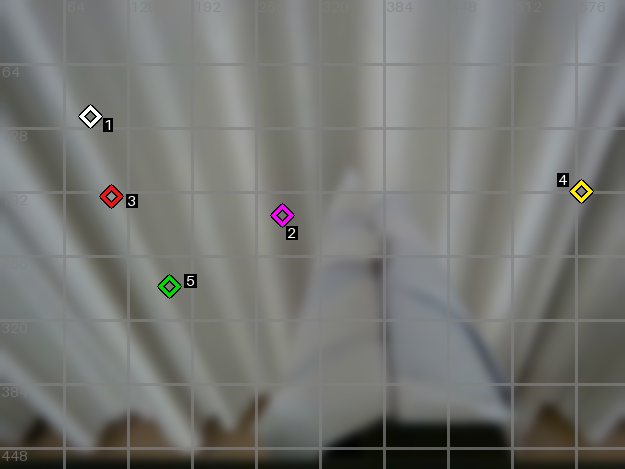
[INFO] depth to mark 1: 54.4 cm
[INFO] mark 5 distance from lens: 75.6 cm
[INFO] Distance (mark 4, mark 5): 65.6 cm
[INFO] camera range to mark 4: 51.2 cm
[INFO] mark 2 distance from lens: 59.7 cm
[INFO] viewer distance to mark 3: 60.9 cm
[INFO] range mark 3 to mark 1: 11.5 cm
